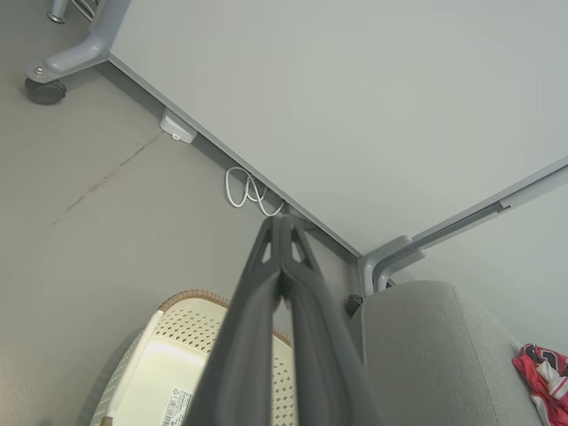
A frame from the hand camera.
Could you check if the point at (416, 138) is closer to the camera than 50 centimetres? no
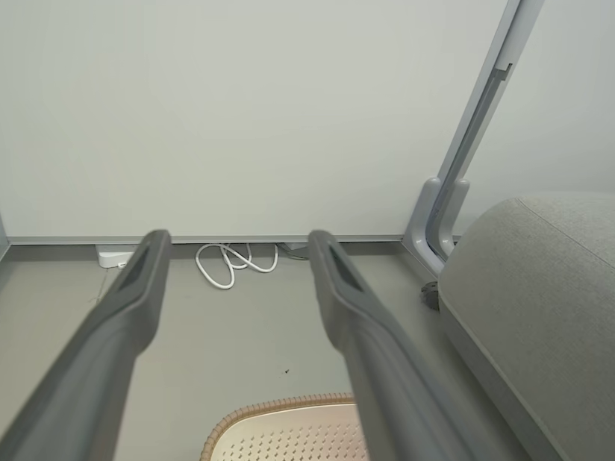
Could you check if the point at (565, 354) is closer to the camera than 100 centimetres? yes
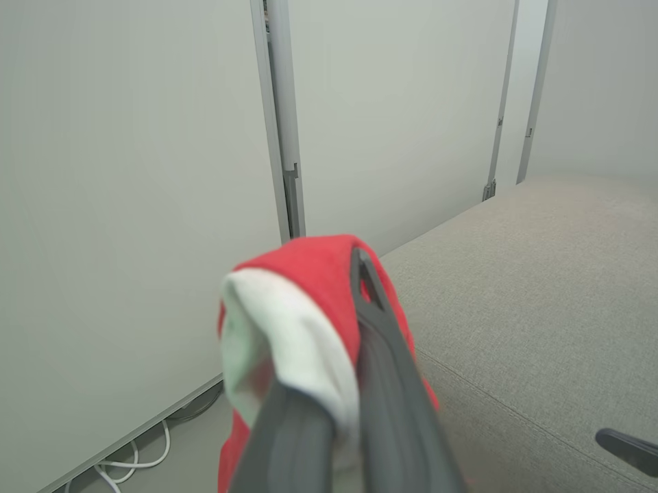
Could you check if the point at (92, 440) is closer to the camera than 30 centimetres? no
